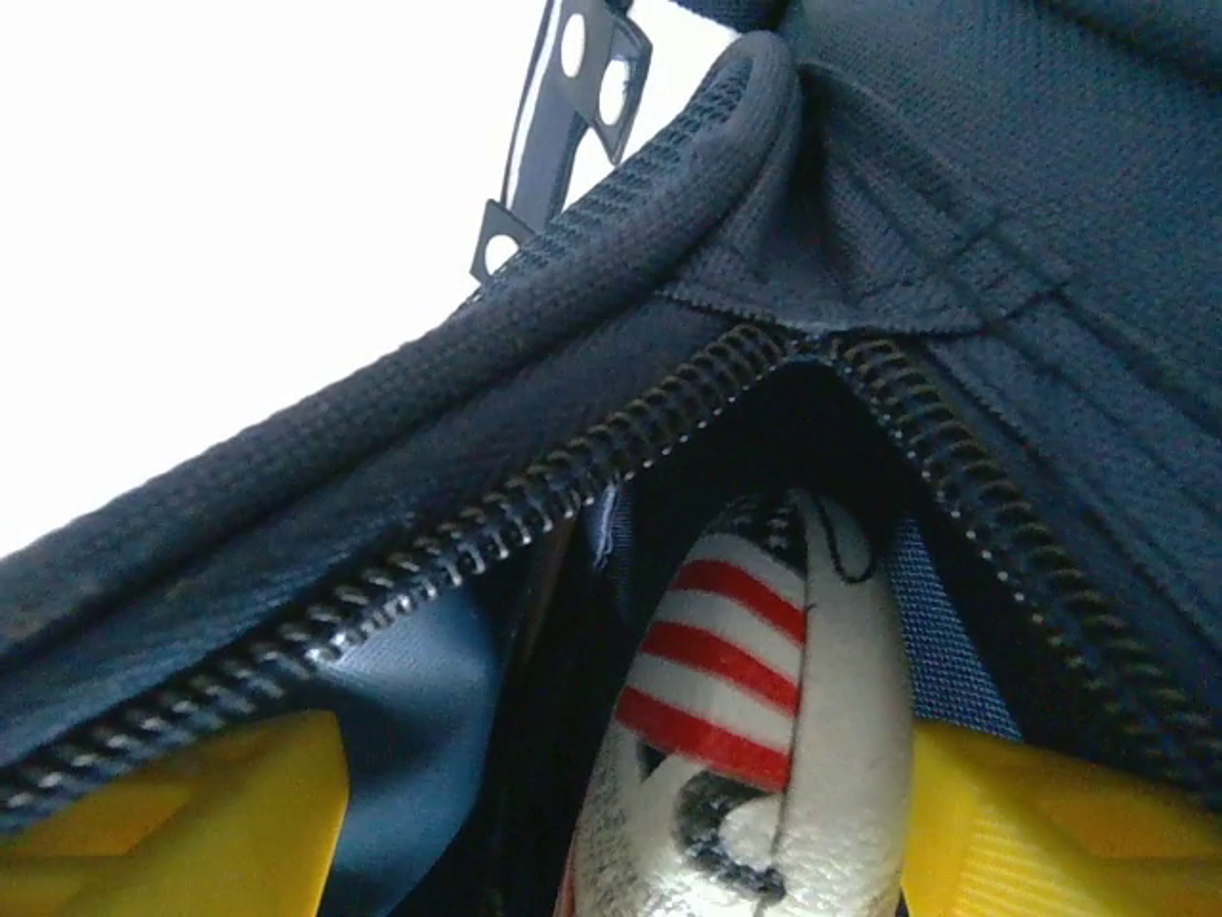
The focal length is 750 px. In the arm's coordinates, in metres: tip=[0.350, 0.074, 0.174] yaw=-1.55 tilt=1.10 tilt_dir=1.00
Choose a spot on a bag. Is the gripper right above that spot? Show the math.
Bag: at (384, 526)
Where the gripper would land: (615, 755)
Gap right in the picture ≈ 0.009 m (as if seen from straight overhead; perspective puts the point's pixel left of the landing spot)
Gap up in the picture ≈ 0.028 m
Picture right, in the arm's axes = (cos(yaw), sin(yaw)) = (cos(-1.55), sin(-1.55)) = (0.021, -1.000)
Picture up, in the arm's axes = (-sin(yaw), cos(yaw)) = (1.000, 0.021)
Move = gap right * picture right + gap up * picture up = 0.009 * (0.021, -1.000) + 0.028 * (1.000, 0.021) = (0.028, -0.008) m
Target = tip + move = (0.350, 0.074) + (0.028, -0.008) = (0.378, 0.066) m
Length of the move = sqrt(0.028^2 + (-0.008)^2) = 0.029 m
Lined up (within 0.02 m)? 0.029 >= 0.02, so no
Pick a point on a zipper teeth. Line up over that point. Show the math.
Zipper teeth: at (965, 478)
Where the gripper would land: (615, 755)
Gap right in the picture ≈ 0.034 m
Gap up in the picture ≈ 0.033 m
Picture right, in the arm's axes = (cos(yaw), sin(yaw)) = (cos(-1.55), sin(-1.55)) = (0.021, -1.000)
Picture up, in the arm's axes = (-sin(yaw), cos(yaw)) = (1.000, 0.021)
Move = gap right * picture right + gap up * picture up = 0.034 * (0.021, -1.000) + 0.033 * (1.000, 0.021) = (0.034, -0.033) m
Target = tip + move = (0.350, 0.074) + (0.034, -0.033) = (0.384, 0.041) m
Length of the move = sqrt(0.034^2 + (-0.033)^2) = 0.047 m
Lined up to begin with (within 0.02 m)? 0.047 >= 0.02, so no
